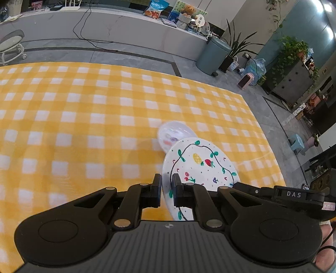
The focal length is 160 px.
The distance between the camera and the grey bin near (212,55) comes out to 143.4 cm.
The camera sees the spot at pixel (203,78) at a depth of 150.1 cm.
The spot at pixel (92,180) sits 23.0 cm from the camera.
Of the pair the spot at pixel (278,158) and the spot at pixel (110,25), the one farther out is the spot at pixel (278,158).
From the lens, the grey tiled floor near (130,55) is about 122.9 cm away.
